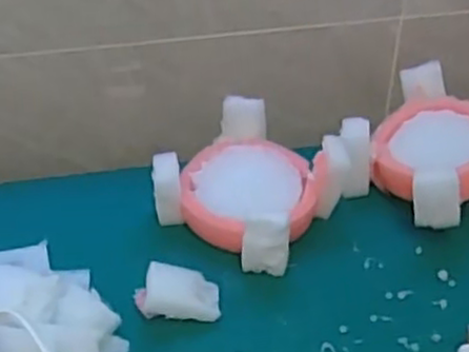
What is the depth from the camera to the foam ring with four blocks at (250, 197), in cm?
56.6
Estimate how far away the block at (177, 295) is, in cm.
49.2
